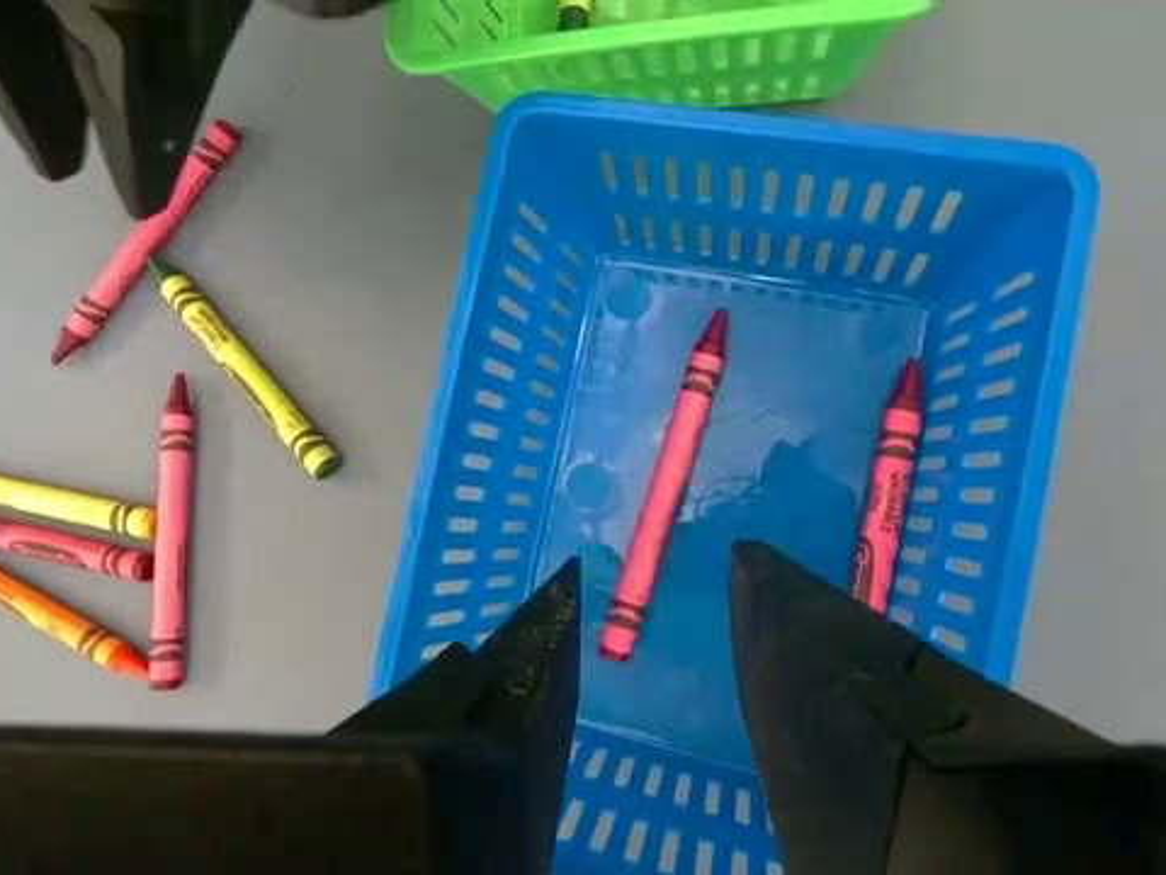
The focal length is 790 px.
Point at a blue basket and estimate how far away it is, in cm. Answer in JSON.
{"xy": [883, 244], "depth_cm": 17.3}
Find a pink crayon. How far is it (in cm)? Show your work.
Pixel: (705, 368)
Endpoints: (612, 657), (723, 313)
Size in the image = √((723 − 612)² + (657 − 313)²) = 361 px
True size ≈ 9.0 cm
Depth = focal length × true size ÷ size in the image = 790 × 9.0 ÷ 361 = 19.7 cm
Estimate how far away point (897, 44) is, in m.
0.200
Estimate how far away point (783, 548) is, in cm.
19.4
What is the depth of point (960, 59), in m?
0.196
